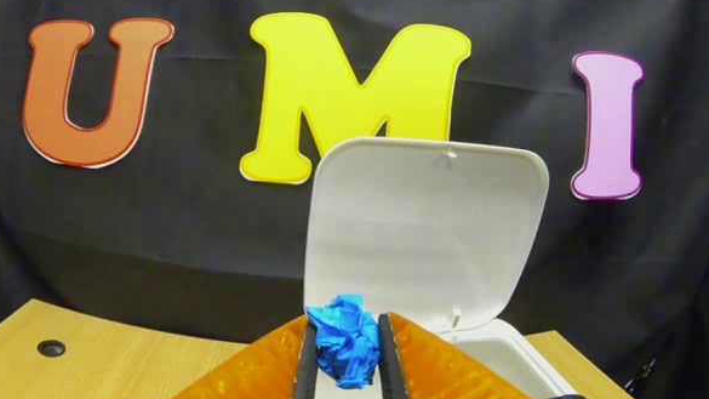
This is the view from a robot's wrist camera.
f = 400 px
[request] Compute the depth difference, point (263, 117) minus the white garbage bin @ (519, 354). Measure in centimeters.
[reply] Roughly 22.8 cm.
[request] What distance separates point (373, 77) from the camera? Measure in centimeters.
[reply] Close to 50.3 cm.
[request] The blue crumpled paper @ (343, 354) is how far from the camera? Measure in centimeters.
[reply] 12.7 cm.
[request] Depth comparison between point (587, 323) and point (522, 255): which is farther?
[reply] point (587, 323)
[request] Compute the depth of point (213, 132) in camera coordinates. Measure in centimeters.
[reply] About 49.5 cm from the camera.
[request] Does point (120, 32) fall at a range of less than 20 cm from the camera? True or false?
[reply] false
